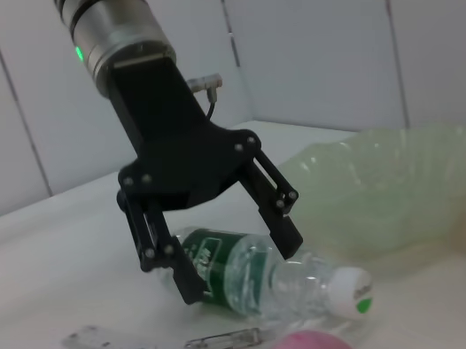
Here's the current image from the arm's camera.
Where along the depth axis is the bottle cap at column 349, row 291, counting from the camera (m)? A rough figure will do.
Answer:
Its depth is about 0.34m.
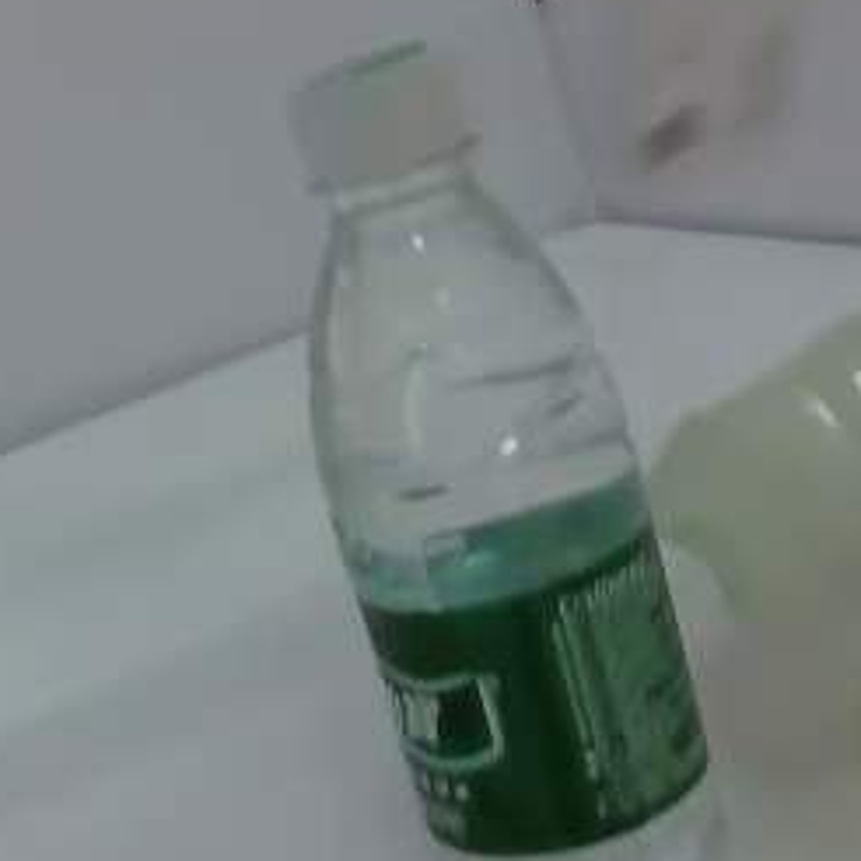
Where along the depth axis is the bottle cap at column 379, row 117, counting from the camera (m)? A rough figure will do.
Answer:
Its depth is about 0.37m.
